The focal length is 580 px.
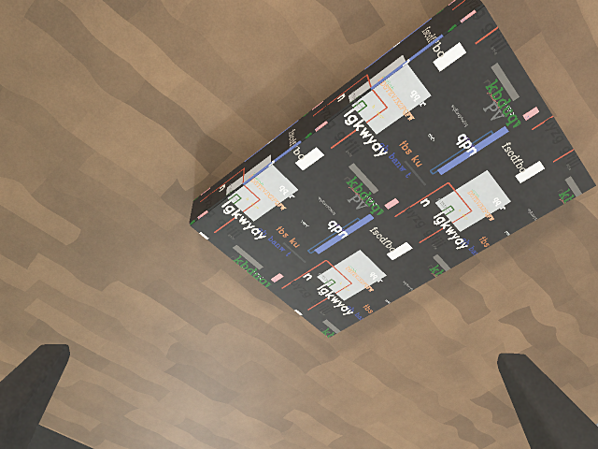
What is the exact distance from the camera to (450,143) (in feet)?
0.95

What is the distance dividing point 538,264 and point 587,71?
131 millimetres

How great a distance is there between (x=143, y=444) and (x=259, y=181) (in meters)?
0.30

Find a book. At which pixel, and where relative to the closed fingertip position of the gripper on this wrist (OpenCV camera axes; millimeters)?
(396, 175), offset (54, -55, 170)

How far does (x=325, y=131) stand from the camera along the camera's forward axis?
284mm

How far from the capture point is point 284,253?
33.1 cm

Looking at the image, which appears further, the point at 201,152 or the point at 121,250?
the point at 121,250

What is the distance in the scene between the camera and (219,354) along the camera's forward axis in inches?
16.43

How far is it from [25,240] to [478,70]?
10.70 inches

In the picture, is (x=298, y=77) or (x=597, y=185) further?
(x=597, y=185)

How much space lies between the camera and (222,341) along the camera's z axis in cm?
40.9

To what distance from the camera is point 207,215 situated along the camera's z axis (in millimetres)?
313

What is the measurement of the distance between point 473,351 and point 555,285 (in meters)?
0.08

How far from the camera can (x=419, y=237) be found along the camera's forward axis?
1.073 feet

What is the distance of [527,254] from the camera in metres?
0.37

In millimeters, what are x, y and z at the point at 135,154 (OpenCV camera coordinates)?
(-89, -38, 314)

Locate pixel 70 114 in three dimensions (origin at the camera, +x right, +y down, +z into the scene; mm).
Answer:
(-117, -56, 298)

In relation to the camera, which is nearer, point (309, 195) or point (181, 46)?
point (181, 46)
